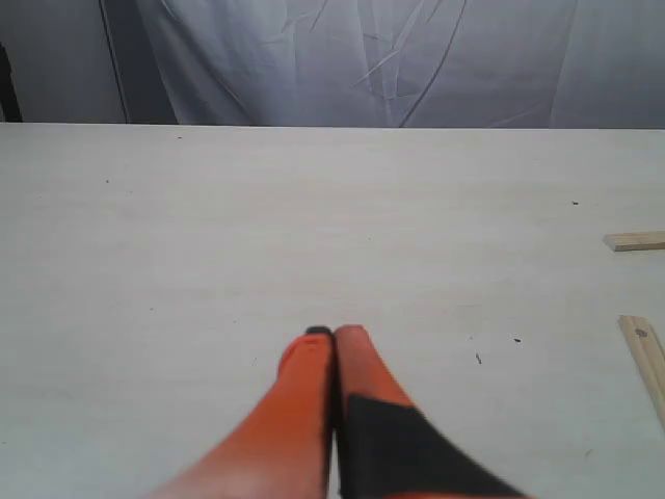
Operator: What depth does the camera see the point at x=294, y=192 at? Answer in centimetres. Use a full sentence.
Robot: In camera coordinates, the point at x=294, y=192 has a depth of 53.1 centimetres.
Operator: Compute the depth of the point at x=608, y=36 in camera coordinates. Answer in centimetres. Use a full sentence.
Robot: From the lens, the point at x=608, y=36 is about 73.3 centimetres away.
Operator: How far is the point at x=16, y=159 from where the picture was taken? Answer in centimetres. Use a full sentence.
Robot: From where the picture was taken, the point at x=16, y=159 is about 58.3 centimetres away.
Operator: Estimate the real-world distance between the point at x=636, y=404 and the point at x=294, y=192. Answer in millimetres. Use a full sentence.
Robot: The estimated distance from the point at x=294, y=192 to the point at x=636, y=404 is 342 millimetres.
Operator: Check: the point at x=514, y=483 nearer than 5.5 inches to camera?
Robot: No
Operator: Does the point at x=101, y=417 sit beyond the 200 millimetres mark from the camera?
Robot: Yes
